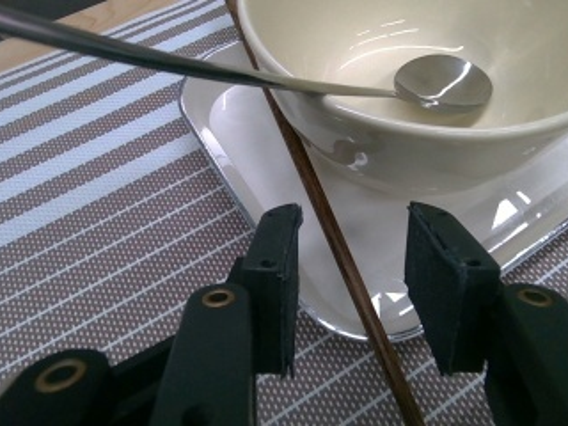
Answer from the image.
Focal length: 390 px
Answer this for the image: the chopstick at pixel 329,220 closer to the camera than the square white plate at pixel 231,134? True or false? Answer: true
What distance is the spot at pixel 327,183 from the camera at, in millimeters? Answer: approximately 159 mm
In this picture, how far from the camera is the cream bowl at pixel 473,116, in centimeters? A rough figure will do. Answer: approximately 16 cm
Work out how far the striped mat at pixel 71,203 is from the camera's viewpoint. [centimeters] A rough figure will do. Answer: approximately 17 cm
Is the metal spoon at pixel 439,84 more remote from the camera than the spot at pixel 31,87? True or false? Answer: false
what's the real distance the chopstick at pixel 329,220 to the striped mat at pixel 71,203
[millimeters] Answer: approximately 116 mm
